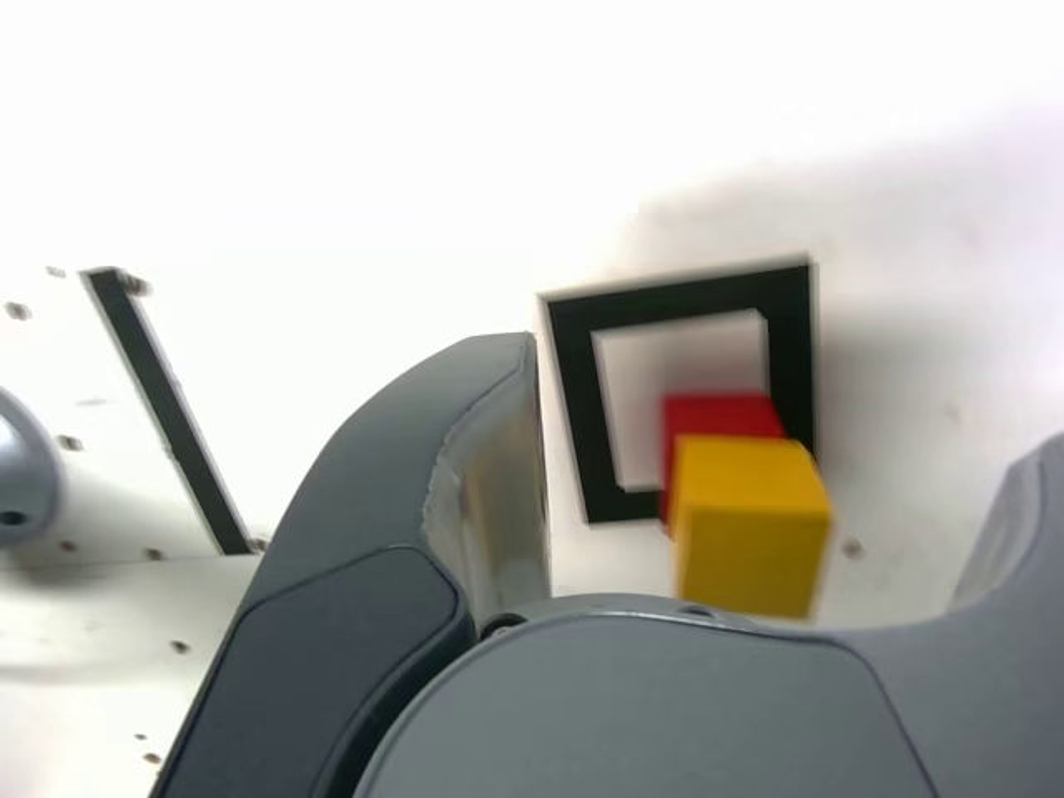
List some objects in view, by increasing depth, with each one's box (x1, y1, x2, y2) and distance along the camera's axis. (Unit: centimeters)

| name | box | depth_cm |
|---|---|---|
| yellow cube | [670, 436, 831, 618] | 18.8 |
| black square frame | [544, 258, 816, 524] | 23.2 |
| red cube | [660, 394, 786, 524] | 23.9 |

